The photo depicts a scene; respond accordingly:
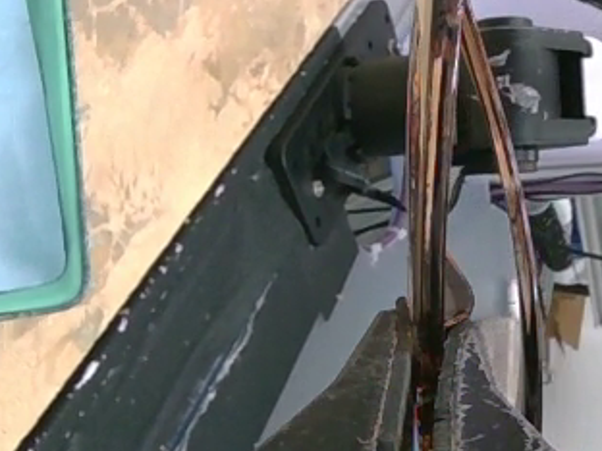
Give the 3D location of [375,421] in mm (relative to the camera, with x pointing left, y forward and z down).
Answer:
(-9, 95, 22)

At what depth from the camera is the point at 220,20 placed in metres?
0.424

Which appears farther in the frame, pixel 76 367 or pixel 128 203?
pixel 128 203

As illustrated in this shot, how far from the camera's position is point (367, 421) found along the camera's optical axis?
9.5 centimetres

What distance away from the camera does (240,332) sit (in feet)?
1.376

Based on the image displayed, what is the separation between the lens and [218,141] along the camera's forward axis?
420mm

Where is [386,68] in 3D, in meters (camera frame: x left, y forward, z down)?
(-0.054, 0.512, -0.098)

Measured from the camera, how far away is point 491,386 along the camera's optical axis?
10.6cm

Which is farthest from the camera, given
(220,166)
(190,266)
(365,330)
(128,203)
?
(365,330)

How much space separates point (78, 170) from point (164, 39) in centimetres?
14.6

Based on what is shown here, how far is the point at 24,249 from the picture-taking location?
0.255 metres

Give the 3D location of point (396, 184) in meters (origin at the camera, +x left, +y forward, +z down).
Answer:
(-0.065, 0.556, -0.028)

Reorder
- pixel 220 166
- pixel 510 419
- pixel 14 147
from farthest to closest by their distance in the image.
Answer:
pixel 220 166, pixel 14 147, pixel 510 419

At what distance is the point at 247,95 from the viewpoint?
0.446m

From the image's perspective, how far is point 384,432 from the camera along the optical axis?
0.093 m

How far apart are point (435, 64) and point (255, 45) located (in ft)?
1.168

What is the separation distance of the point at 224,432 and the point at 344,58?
0.794ft

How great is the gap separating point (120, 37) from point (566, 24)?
0.517 m

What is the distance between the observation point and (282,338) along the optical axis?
0.456 m

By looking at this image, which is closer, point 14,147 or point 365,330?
point 14,147

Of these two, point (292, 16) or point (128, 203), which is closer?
point (128, 203)

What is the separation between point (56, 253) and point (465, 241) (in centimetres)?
55.2

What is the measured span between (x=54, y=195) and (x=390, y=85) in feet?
0.939
